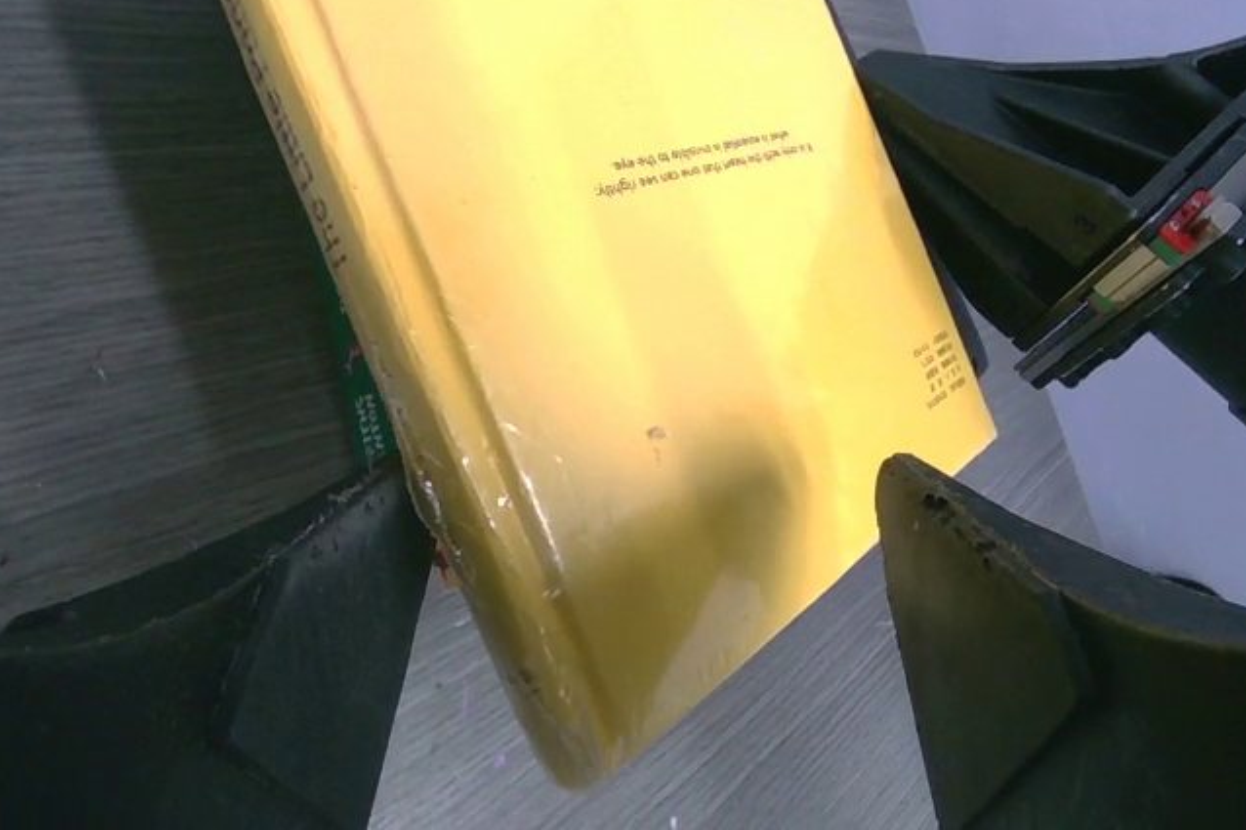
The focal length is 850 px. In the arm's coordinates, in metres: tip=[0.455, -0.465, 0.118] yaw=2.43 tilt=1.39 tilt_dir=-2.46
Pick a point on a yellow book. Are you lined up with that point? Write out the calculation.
Yellow book: at (547, 67)
Spot straight below the gripper: (651, 468)
Offset right in the picture ~ -0.037 m
Offset up in the picture ~ 0.060 m
Picture right, in the arm's axes = (cos(yaw), sin(yaw)) = (cos(2.43), sin(2.43)) = (-0.757, 0.653)
Picture up, in the arm's axes = (-sin(yaw), cos(yaw)) = (-0.653, -0.757)
Move = offset right * picture right + offset up * picture up = -0.037 * (-0.757, 0.653) + 0.060 * (-0.653, -0.757) = (-0.011, -0.070) m
Target = tip + move = (0.455, -0.465) + (-0.011, -0.070) = (0.444, -0.535) m
Length of the move = sqrt((-0.011)**2 + (-0.070)**2) = 0.071 m
Lined up (within 0.02 m)? 0.071 >= 0.02, so no
